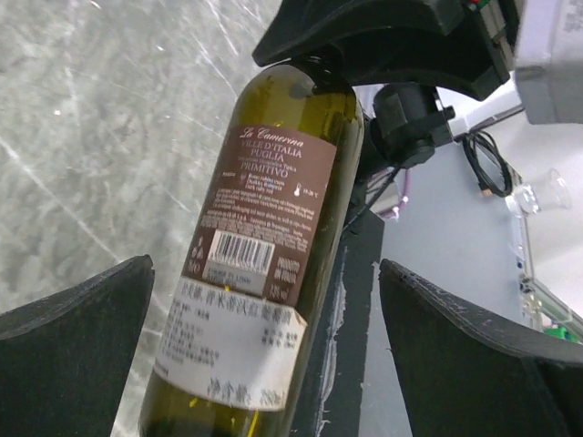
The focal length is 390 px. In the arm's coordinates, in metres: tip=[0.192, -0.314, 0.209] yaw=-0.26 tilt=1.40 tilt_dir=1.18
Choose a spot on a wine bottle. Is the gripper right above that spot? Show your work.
Wine bottle: pixel (234, 348)
Where the gripper would land: (232, 283)
Error right in the image ≈ 0.007 m
Error up in the image ≈ -0.025 m
Image right, in the arm's axes = (cos(yaw), sin(yaw)) = (cos(-0.26), sin(-0.26)) = (0.966, -0.257)
Image up, in the arm's axes = (-sin(yaw), cos(yaw)) = (0.257, 0.966)
Move = error right · image right + error up · image up = 0.007 · (0.966, -0.257) + (-0.025) · (0.257, 0.966) = (0.000, -0.026) m
Goal = tip + move = (0.192, -0.314) + (0.000, -0.026) = (0.192, -0.340) m
Length of the move = √(0.000² + (-0.026)²) = 0.026 m
Lined up (within 0.02 m)? 0.026 ≥ 0.02, so no
